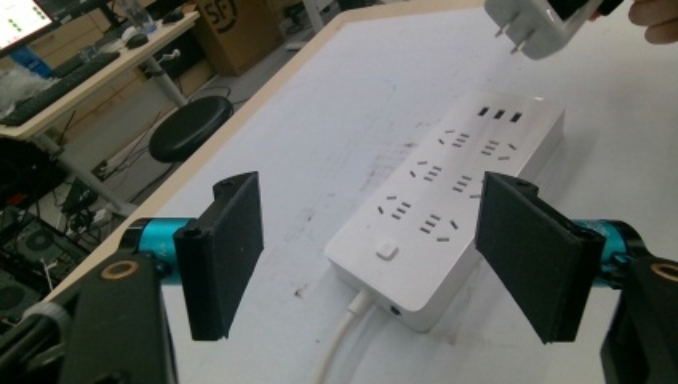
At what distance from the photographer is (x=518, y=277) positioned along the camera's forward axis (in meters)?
0.089

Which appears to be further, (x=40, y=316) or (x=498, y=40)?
(x=498, y=40)

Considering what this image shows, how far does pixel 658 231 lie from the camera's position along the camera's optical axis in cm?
21.7

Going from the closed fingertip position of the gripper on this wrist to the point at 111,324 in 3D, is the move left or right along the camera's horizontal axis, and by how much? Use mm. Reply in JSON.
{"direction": "left", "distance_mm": 45}

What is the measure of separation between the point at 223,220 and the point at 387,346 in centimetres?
18.0

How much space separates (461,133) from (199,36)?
2.625 meters

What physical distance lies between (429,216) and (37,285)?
1496 mm

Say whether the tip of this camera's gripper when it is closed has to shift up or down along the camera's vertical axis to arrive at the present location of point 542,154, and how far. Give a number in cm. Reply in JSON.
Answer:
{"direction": "up", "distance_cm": 3.7}

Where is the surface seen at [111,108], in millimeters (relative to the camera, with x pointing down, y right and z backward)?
(-398, -1078, -1628)

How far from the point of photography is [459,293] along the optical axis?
0.757ft

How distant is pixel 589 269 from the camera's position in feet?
0.229

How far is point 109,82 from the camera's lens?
1168 millimetres

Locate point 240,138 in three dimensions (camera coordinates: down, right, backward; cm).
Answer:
(-7.4, -13.5, -47.6)

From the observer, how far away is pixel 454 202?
0.807 feet

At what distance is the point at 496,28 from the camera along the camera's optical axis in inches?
17.81

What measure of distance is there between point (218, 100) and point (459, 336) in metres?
1.129

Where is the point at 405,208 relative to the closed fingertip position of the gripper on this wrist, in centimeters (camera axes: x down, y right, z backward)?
(0.5, 3.9, -14.3)

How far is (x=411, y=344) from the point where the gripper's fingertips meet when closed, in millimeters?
142

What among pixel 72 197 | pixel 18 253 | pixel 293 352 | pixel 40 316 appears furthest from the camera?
pixel 72 197

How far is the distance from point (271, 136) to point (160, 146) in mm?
782

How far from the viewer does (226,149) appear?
46.7cm

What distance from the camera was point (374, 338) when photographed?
9.00 inches

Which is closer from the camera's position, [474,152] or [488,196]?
[488,196]

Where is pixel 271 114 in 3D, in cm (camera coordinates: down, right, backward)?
(-11.0, -9.7, -49.3)

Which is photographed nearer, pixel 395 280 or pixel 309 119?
pixel 395 280

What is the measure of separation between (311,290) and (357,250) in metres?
0.056

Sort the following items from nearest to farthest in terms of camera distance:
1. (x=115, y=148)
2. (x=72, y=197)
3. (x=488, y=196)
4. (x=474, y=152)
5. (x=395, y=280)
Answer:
(x=488, y=196) < (x=395, y=280) < (x=474, y=152) < (x=115, y=148) < (x=72, y=197)
